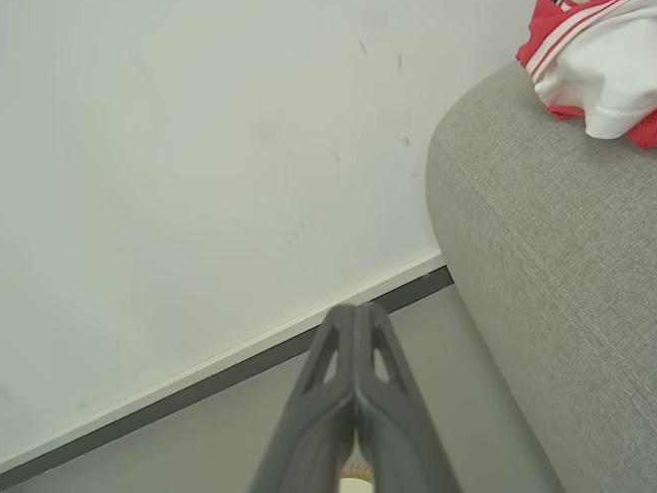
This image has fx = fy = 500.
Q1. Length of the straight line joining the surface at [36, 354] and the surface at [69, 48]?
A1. Looks like 46.6 centimeters.

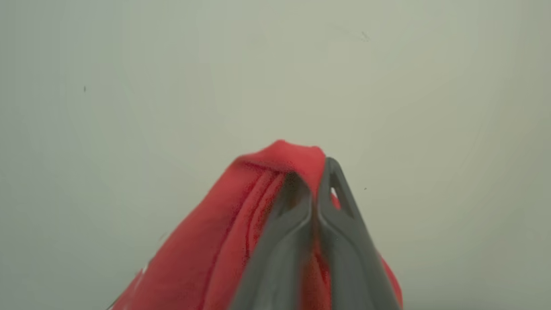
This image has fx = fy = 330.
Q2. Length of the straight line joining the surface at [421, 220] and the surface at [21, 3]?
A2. Looks like 81.9 centimeters.

